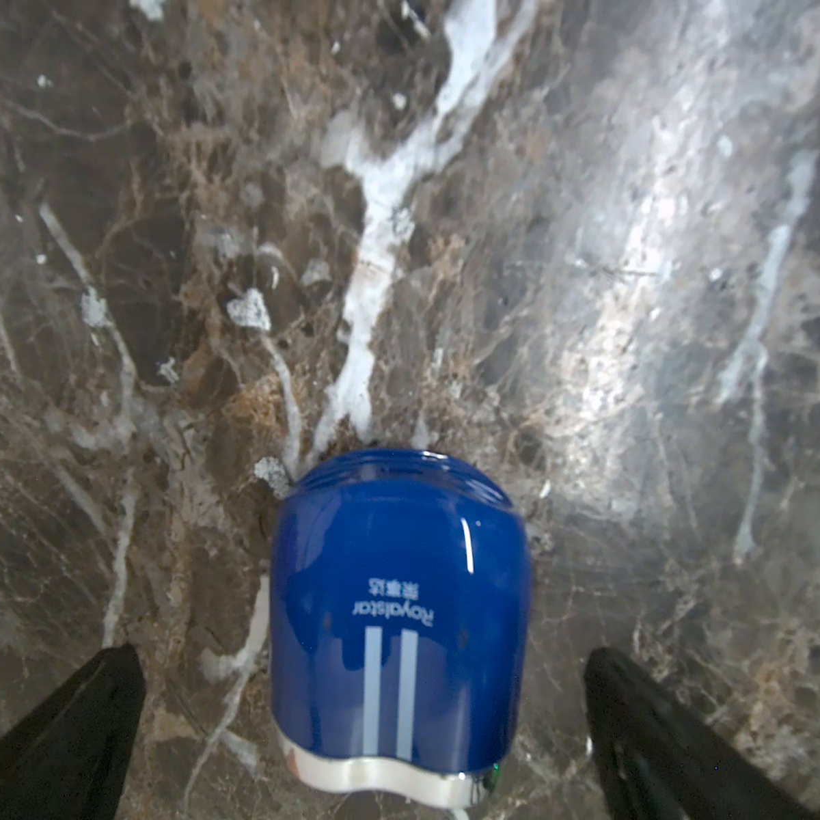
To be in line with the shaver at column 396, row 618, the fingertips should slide 0.3 inches to the right.
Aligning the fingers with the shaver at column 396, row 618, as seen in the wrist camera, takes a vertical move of 0.6 inches up.
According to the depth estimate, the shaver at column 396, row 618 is 3.4 inches from the camera.
